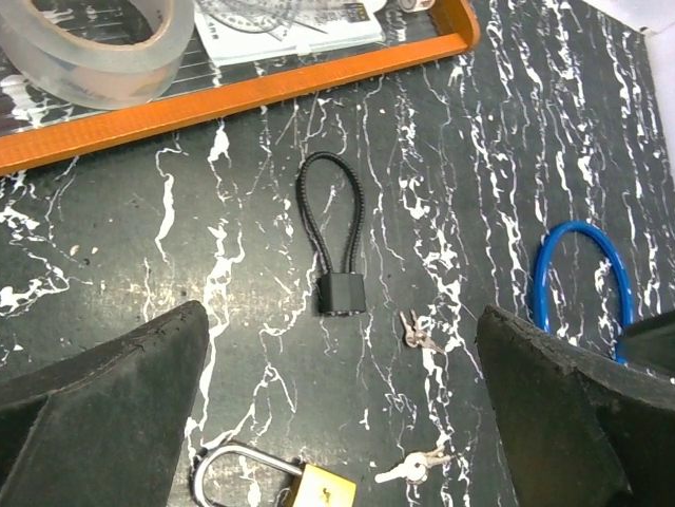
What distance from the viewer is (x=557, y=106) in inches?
23.40

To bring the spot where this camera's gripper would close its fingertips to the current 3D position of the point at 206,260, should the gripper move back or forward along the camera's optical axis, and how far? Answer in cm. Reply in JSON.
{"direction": "forward", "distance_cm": 18.3}

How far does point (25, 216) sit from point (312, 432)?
24.2 cm

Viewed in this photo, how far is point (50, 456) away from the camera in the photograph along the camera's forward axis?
7.1 centimetres

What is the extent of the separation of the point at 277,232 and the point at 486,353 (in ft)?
0.817

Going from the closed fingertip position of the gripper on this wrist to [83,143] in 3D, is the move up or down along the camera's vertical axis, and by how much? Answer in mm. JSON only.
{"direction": "up", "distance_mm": 88}

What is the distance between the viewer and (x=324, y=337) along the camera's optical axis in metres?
0.363

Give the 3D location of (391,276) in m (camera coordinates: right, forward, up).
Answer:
(0.049, 0.407, -0.020)

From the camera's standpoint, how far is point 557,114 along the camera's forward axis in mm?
588

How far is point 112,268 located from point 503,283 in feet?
1.200

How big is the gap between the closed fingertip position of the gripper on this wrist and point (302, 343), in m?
0.212

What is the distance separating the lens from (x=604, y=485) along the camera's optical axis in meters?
0.074

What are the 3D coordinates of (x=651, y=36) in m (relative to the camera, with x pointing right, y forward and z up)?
(0.561, 0.794, 0.387)

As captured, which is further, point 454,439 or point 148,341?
point 454,439

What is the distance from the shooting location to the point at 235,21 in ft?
1.188

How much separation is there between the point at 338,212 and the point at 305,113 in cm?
9.2

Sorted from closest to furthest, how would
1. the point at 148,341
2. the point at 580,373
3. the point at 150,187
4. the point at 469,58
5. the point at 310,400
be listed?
the point at 580,373 < the point at 148,341 < the point at 150,187 < the point at 310,400 < the point at 469,58

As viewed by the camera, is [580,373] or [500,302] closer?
[580,373]

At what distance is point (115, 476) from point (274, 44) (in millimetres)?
358

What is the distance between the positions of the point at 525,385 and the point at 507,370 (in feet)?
0.039

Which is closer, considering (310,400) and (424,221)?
(310,400)

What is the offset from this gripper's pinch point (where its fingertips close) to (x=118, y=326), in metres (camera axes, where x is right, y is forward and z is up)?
(-0.142, 0.147, -0.028)

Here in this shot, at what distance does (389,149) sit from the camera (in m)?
0.438

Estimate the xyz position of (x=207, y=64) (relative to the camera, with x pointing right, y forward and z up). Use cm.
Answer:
(-9.8, 34.5, 14.1)

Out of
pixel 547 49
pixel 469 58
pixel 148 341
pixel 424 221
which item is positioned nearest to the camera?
pixel 148 341

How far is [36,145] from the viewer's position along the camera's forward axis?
27.5cm

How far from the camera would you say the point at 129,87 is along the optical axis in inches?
11.46
